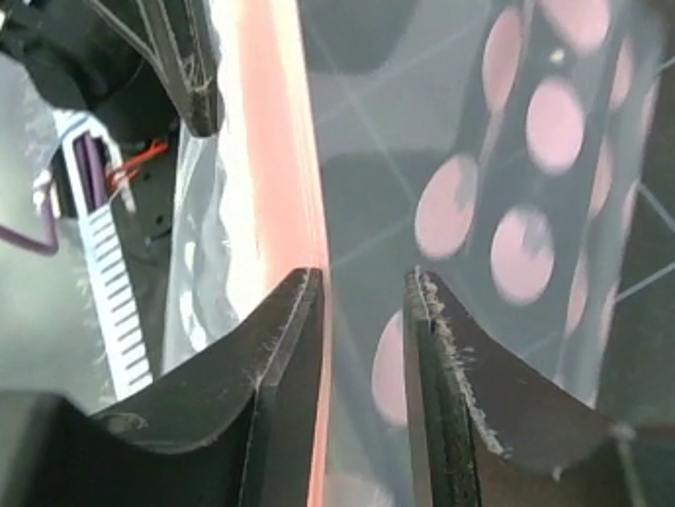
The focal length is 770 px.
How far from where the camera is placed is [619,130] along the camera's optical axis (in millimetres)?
407

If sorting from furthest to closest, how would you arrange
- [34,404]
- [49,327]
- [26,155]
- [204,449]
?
[26,155]
[49,327]
[204,449]
[34,404]

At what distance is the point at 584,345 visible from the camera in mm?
374

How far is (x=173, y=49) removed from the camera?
14.6 centimetres

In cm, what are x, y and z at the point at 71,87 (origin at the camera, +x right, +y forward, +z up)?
(-16.0, 46.1, 10.0)

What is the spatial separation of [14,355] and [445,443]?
1.616 feet

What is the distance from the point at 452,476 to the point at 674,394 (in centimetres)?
31.3

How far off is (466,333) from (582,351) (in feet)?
0.940

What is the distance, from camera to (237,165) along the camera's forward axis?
14.4 cm

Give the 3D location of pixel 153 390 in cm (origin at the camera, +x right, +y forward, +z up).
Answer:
(-2.0, 8.6, -1.5)

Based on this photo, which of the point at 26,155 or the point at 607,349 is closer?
the point at 607,349

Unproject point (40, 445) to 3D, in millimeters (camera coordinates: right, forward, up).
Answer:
(-13, 36, -9)

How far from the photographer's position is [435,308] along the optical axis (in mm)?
119

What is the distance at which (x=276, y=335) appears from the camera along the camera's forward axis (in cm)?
10.6

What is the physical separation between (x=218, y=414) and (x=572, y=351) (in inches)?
12.69

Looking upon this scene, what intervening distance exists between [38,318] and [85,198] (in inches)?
3.56

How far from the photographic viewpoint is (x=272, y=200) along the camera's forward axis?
142 mm

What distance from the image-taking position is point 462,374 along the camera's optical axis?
9.2cm

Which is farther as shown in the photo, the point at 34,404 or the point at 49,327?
the point at 49,327

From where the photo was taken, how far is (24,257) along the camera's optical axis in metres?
0.558

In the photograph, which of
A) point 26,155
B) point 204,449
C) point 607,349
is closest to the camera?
point 204,449

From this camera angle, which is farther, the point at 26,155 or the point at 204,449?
the point at 26,155

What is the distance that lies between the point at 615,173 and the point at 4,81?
0.518m
